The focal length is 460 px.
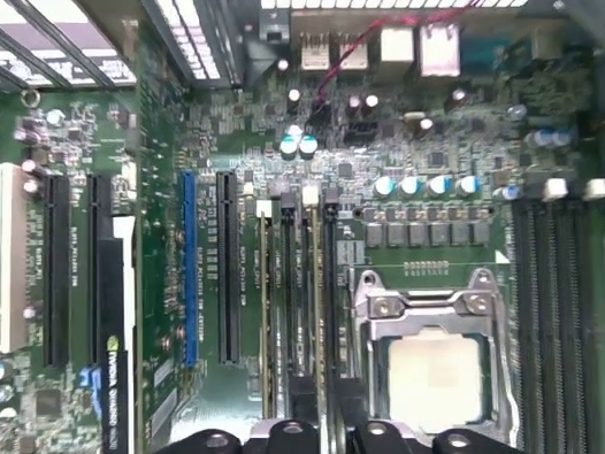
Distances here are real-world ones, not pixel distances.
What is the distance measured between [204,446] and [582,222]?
209 mm

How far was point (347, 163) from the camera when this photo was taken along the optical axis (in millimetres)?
224

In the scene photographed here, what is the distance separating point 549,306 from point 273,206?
0.144 m

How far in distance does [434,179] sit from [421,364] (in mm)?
88

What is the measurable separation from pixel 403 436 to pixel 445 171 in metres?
0.147

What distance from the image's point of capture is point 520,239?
8.83 inches

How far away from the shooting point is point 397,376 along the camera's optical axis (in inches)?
8.41

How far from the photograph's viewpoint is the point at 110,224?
0.158 metres

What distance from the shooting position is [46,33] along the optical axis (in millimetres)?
166

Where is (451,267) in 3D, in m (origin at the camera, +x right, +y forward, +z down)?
(0.073, 0.224, 0.020)

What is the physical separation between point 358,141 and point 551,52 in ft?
0.315

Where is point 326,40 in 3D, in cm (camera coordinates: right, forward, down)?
(1.1, 21.1, -8.7)

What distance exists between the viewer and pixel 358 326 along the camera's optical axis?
219 mm

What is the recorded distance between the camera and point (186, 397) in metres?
0.214

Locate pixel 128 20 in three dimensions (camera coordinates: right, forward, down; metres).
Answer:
(-0.060, 0.155, -0.072)

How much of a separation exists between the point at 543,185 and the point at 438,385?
0.346ft

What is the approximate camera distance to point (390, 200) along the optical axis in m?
0.224

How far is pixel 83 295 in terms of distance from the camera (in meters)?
0.217
